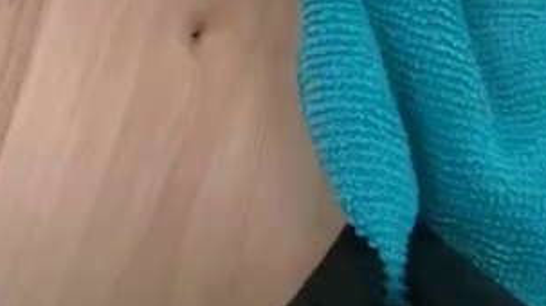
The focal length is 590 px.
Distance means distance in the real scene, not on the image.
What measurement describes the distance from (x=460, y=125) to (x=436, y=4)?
0.024 m

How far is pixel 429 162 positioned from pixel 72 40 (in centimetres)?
7.2

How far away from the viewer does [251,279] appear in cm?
10.7

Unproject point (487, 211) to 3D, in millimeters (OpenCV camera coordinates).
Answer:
(42, 11, 110)

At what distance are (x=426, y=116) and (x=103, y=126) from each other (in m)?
0.061

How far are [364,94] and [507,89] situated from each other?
37mm

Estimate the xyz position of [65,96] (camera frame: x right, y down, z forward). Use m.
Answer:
(-0.038, -0.011, 0.113)

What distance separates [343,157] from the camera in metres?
0.098

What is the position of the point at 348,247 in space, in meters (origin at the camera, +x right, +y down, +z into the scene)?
(0.012, 0.015, 0.090)

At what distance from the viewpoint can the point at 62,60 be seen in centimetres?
11.4

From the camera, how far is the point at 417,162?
0.370 feet

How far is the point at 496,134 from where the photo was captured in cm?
11.5

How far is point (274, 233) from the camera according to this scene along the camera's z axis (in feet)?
0.358

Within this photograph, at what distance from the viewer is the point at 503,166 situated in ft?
0.365

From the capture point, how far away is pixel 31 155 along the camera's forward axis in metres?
0.111

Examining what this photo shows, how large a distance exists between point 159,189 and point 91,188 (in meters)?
0.012

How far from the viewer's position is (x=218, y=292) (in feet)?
0.351

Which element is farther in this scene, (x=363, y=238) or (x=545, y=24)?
(x=545, y=24)

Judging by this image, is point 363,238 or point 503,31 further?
point 503,31

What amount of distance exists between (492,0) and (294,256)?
7.0 cm
